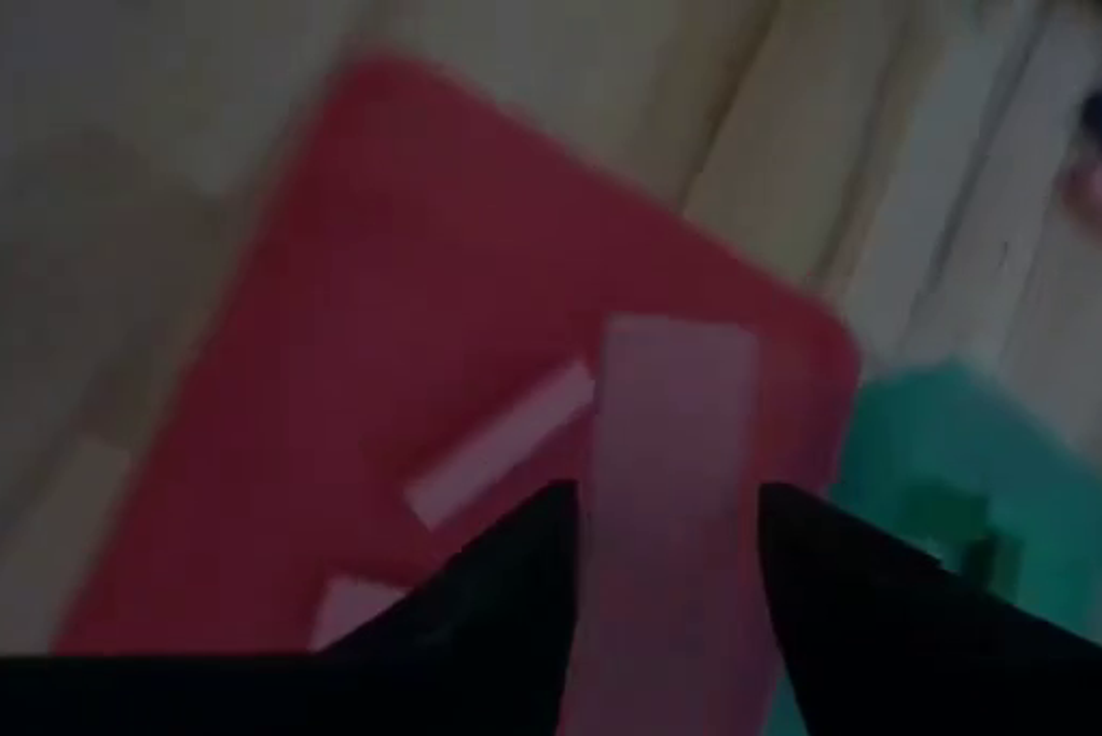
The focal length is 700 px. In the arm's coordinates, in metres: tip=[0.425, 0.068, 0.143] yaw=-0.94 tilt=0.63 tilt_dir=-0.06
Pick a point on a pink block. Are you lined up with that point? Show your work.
Pink block: at (667, 465)
Going straight down, the gripper lands at: (673, 510)
Offset right in the picture ≈ -0.002 m
Offset up in the picture ≈ 0.007 m
Picture right, in the arm's axes = (cos(yaw), sin(yaw)) = (cos(-0.94), sin(-0.94)) = (0.590, -0.808)
Picture up, in the arm's axes = (-sin(yaw), cos(yaw)) = (0.808, 0.590)
Move = offset right × picture right + offset up × picture up = -0.002 × (0.590, -0.808) + 0.007 × (0.808, 0.590) = (0.004, 0.006) m
Goal = tip + move = (0.425, 0.068) + (0.004, 0.006) = (0.429, 0.074) m
Length of the move = √(0.004² + 0.006²) = 0.007 m
Lined up (within 0.02 m)? 0.007 < 0.02, so yes
